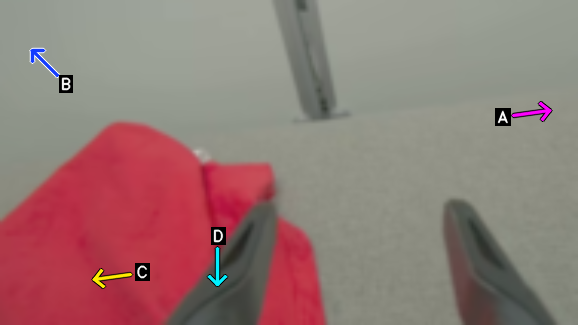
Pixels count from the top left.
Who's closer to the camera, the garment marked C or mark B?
The garment marked C.
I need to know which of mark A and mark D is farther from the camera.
Mark A.
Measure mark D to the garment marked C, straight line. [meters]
0.236 m.
